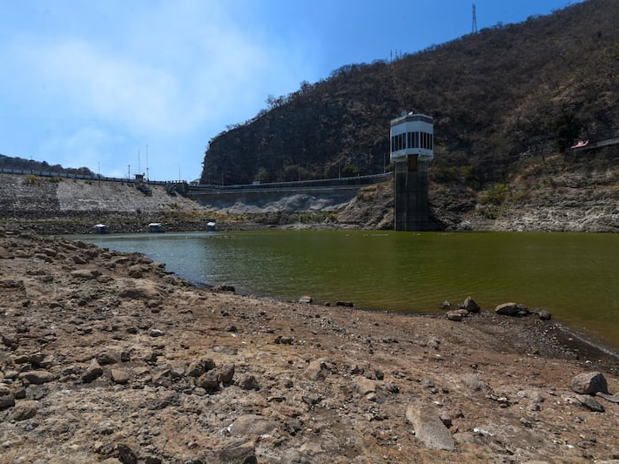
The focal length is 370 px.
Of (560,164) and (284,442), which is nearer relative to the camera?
(284,442)

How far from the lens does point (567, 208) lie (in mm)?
65034

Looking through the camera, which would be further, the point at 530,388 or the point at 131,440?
the point at 530,388

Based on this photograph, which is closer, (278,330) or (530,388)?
(530,388)

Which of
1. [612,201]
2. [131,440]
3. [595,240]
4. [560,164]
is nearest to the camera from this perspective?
[131,440]

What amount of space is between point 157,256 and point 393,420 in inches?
1288

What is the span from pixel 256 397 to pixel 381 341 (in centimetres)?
526

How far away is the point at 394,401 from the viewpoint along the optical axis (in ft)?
18.5

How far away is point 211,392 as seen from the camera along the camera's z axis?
541 cm

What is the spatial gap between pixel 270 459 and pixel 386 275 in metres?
19.2

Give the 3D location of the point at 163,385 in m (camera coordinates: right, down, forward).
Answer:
(-2.16, 2.27, 5.45)

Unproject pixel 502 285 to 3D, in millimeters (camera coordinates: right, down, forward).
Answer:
(9671, 2716, 18764)

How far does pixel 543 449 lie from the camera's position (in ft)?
15.5

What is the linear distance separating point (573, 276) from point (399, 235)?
146ft

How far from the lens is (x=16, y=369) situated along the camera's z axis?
17.6ft

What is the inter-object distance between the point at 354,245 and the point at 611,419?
39.5 m

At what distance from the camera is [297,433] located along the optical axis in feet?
15.0

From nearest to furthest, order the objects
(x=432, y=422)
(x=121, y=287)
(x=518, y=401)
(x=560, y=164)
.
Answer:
(x=432, y=422) → (x=518, y=401) → (x=121, y=287) → (x=560, y=164)

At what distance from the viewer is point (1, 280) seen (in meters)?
10.4

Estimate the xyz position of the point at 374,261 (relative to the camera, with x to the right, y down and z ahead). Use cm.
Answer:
(511, 235, 2929)

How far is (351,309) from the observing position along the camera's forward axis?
14.5m

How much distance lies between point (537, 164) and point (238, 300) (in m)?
85.4

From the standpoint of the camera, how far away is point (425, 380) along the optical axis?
6.64m
